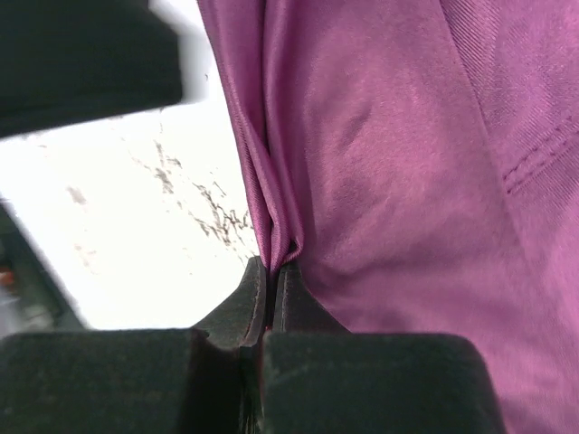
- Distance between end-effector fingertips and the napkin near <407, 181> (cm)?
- 6.4 centimetres
